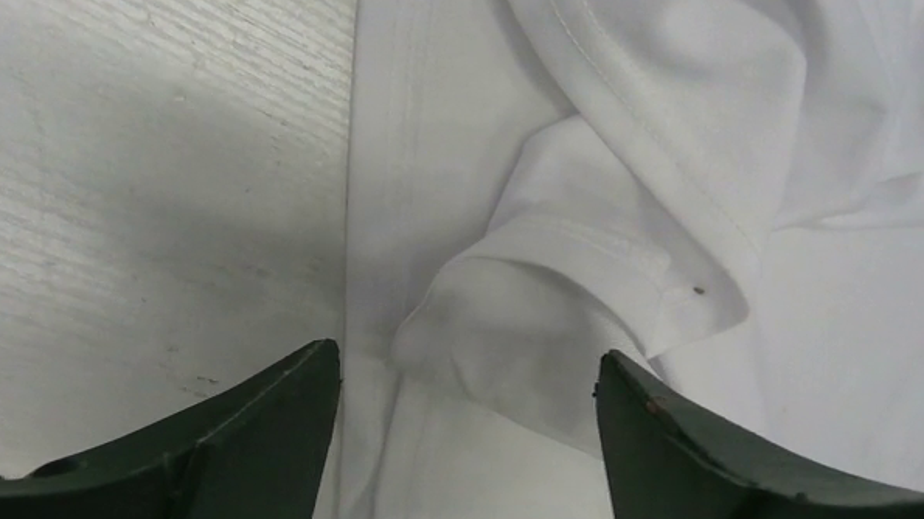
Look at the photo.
**Question:** From fingertips to the white cloth seen at [749, 210], what's the distance?
**Answer:** approx. 0.095 m

